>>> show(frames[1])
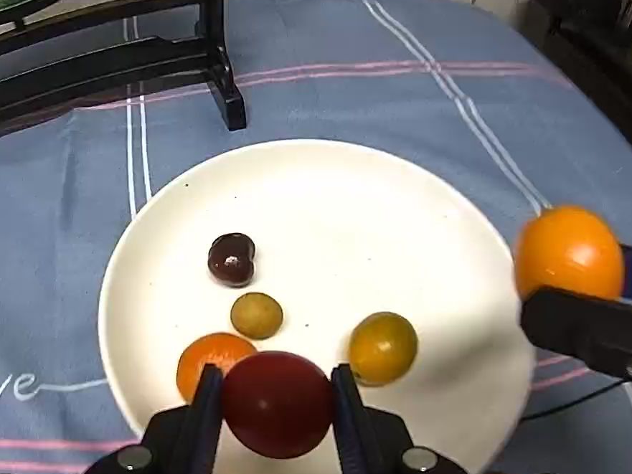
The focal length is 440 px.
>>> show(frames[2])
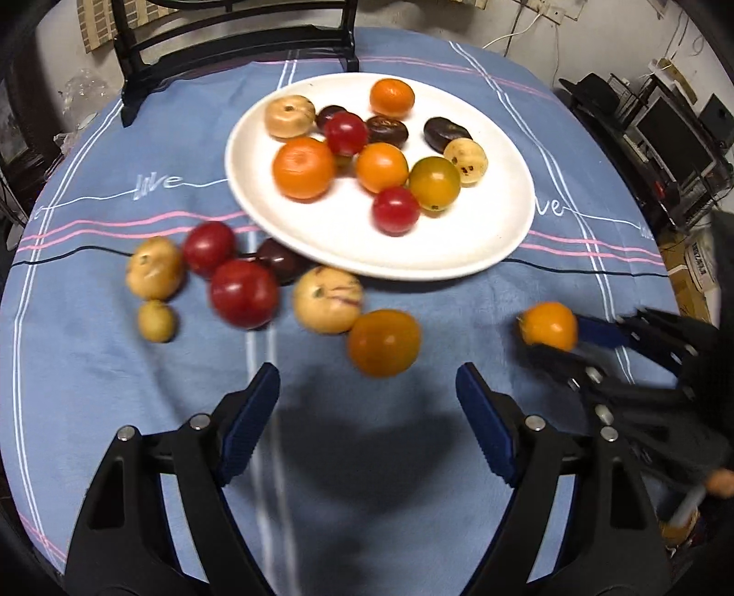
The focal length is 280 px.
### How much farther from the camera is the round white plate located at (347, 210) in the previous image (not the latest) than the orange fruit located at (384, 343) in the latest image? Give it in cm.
16.6 centimeters

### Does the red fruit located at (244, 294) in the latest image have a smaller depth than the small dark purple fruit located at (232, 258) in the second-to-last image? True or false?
true

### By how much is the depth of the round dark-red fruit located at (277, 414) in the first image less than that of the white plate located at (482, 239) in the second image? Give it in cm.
8.4 centimeters

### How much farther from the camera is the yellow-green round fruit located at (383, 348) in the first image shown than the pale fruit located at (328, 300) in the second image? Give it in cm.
6.8 centimeters

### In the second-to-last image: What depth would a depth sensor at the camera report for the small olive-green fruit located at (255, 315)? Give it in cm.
roughly 23.8 centimeters

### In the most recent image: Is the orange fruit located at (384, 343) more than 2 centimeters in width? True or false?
true

